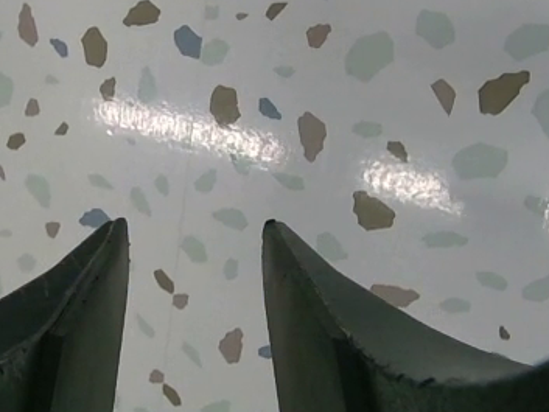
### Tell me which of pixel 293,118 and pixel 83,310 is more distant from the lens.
pixel 293,118

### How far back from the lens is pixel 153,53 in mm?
It's 271 mm away.

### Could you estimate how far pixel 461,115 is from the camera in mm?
Estimated at 241 mm.

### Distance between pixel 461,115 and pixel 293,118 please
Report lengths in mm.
About 66 mm apart.

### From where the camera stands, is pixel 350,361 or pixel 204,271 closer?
Pixel 350,361, by the look of it.

